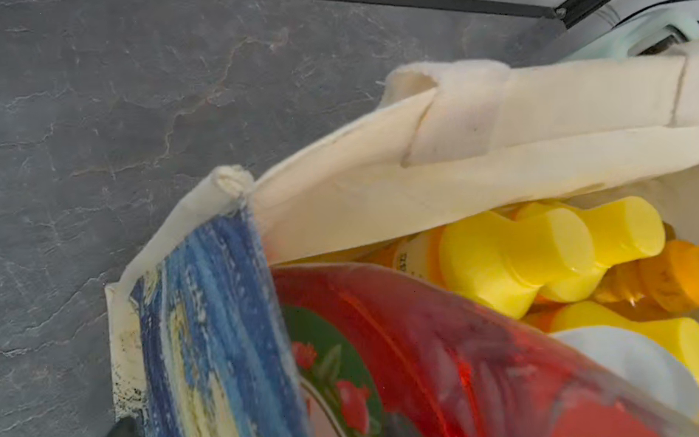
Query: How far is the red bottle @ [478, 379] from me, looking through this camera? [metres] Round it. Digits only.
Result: 0.11
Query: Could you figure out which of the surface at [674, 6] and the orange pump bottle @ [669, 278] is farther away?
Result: surface at [674, 6]
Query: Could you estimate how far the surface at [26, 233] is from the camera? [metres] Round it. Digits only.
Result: 0.32
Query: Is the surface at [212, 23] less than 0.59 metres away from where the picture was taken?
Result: Yes.
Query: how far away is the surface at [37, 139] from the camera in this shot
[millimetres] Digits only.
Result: 334
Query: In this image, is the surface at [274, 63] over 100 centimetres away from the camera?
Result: No.
